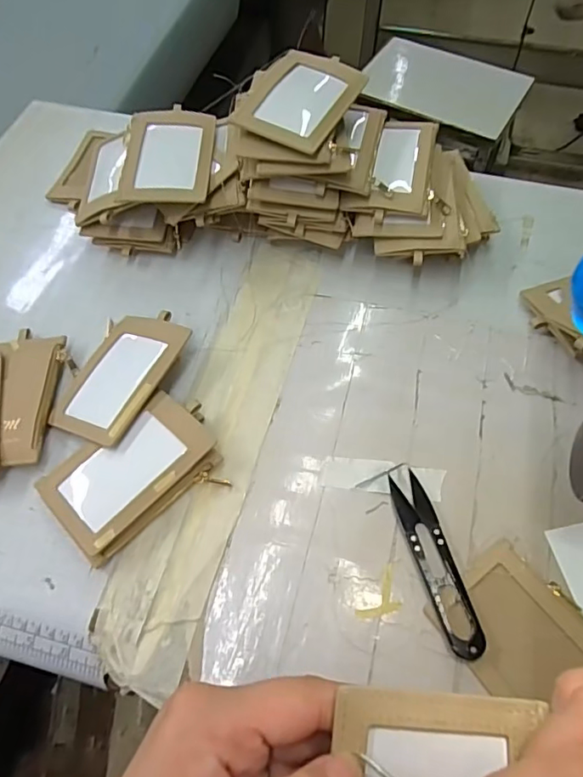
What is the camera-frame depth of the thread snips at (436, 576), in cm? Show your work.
Edge pixels: (408, 469), (483, 654)
Real size parallel to the image plane ≈ 13.2 cm
Apparent size = sqrt((483 - 408)^2 + (654 - 469)^2) = 200 px
Focal length ≈ 520 px
Depth = focal length * real size / apparent size = 520 * 13.2 / 200 = 34.3 cm
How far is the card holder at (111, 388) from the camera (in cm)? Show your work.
Edge pixels: (165, 311), (79, 437)
Real size parallel to the image plane ≈ 11.8 cm
Apparent size = sqrt((165 - 79)^2 + (437 - 311)^2) = 153 px
Depth = focal length * real size / apparent size = 520 * 11.8 / 153 = 40.1 cm
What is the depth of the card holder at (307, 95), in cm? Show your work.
Edge pixels: (335, 57), (281, 145)
Real size parallel to the image plane ≈ 8.3 cm
Apparent size = sqrt((335 - 281)^2 + (145 - 57)^2) = 103 px
Depth = focal length * real size / apparent size = 520 * 8.3 / 103 = 41.9 cm
